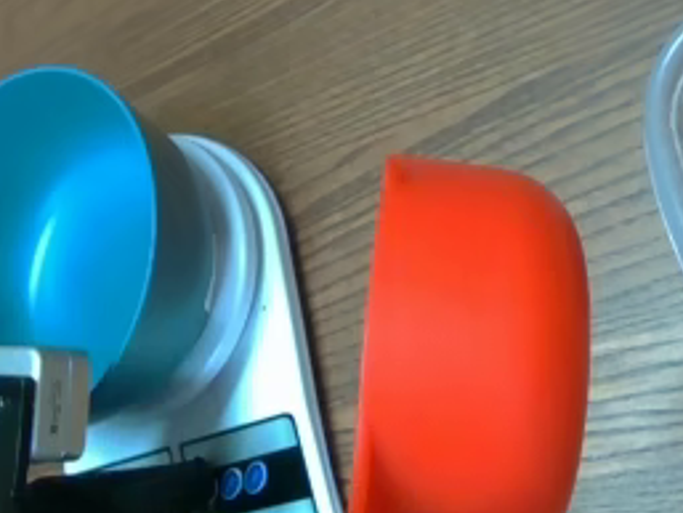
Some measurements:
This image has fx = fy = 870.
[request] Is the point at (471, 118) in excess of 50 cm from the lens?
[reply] No
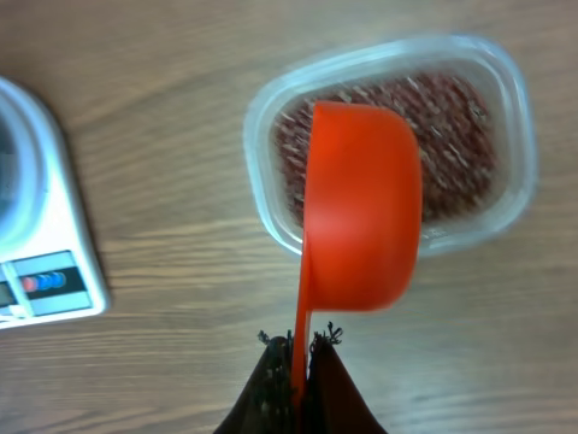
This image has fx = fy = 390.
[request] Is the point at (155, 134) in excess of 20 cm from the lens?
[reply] Yes
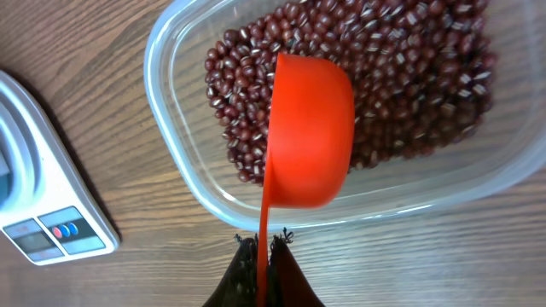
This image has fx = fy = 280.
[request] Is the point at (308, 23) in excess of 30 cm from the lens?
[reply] No
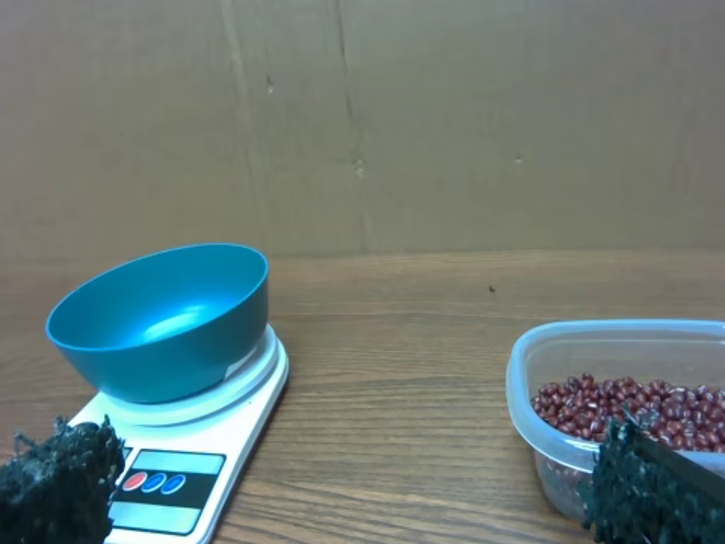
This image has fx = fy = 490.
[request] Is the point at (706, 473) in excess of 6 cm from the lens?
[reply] Yes
